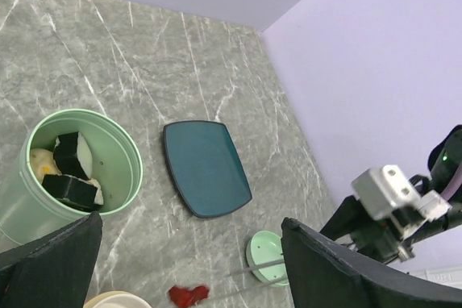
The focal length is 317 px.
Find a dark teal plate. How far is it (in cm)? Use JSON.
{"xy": [205, 168], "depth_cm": 59.1}
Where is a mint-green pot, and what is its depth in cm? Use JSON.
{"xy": [25, 206], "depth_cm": 28.4}
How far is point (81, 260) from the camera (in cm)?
12.8
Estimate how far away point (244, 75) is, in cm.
82.2
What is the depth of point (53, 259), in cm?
10.4
